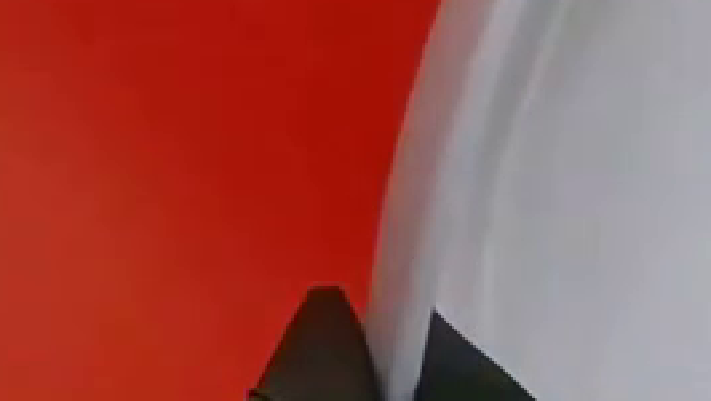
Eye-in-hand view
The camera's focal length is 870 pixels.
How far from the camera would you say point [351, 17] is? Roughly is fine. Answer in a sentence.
The estimated depth of point [351, 17] from the camera is 247mm.
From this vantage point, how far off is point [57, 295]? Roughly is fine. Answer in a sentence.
Along the camera's viewing axis, point [57, 295] is 241mm out.
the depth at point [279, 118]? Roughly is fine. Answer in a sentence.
As far as I can tell, point [279, 118] is 249mm from the camera.
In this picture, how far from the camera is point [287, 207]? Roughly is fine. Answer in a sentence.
Measured from the camera, point [287, 207] is 260mm away.
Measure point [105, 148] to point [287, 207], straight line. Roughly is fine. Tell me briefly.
Straight-line distance, point [105, 148] to point [287, 207]: 57mm.
